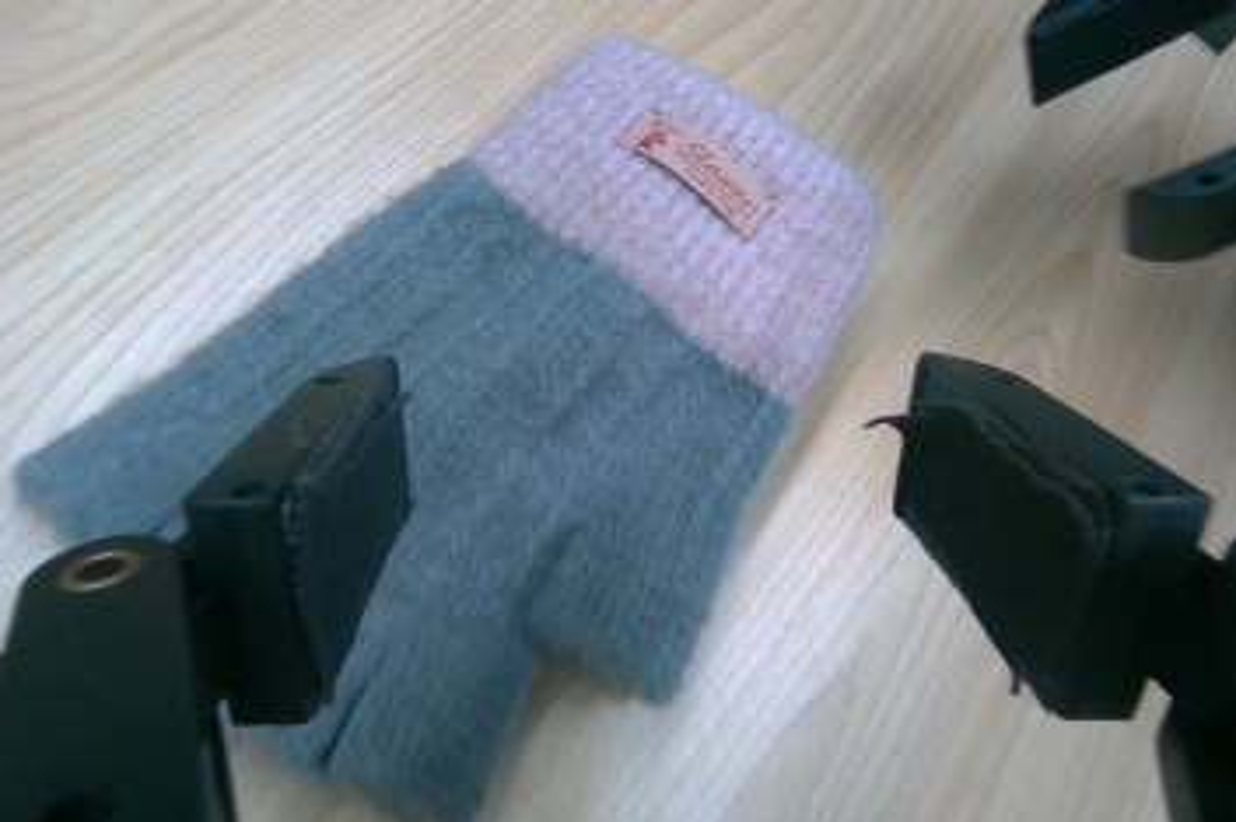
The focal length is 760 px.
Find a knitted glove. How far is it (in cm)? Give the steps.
Pixel: (600, 285)
Endpoints: (360, 225), (683, 665)
Apparent size = √((683 − 360)² + (665 − 225)²) = 546 px
Real size ≈ 11.5 cm
Depth = focal length × real size / apparent size = 760 × 11.5 / 546 = 16.0 cm
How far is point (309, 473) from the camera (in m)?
0.076
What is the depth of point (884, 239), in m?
0.215
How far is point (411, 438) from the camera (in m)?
0.146
